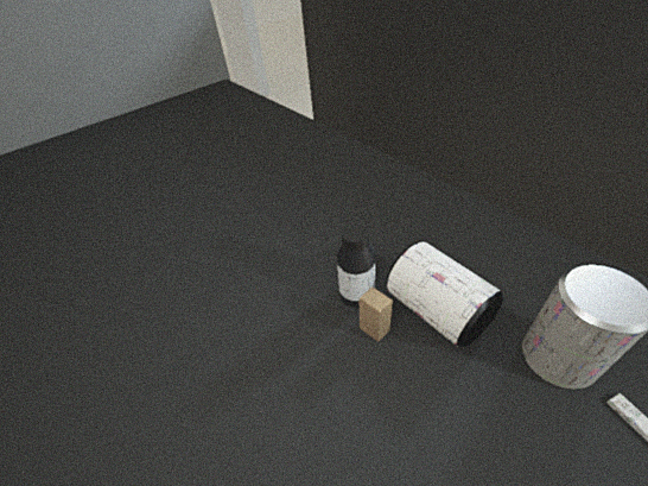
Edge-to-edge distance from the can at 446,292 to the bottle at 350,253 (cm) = 1.5
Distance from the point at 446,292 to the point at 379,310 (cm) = 7.2
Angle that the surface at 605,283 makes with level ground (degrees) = 0
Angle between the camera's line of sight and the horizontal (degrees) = 43
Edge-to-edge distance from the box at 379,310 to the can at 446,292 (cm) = 2.6
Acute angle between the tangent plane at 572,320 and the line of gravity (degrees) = 1
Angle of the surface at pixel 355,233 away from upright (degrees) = 90
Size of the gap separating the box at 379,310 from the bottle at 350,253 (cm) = 1.8
